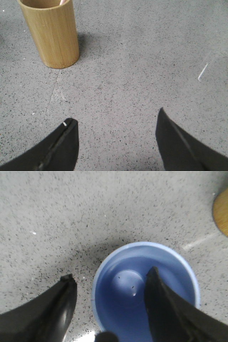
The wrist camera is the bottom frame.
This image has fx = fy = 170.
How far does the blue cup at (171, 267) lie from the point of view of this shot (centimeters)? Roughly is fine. 14 centimeters
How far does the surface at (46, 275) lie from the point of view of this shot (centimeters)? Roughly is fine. 23 centimeters
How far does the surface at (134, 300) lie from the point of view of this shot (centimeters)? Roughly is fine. 20 centimeters
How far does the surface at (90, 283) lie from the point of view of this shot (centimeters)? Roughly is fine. 23 centimeters
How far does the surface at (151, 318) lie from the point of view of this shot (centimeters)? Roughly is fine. 10 centimeters
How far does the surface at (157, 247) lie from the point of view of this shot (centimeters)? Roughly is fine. 13 centimeters
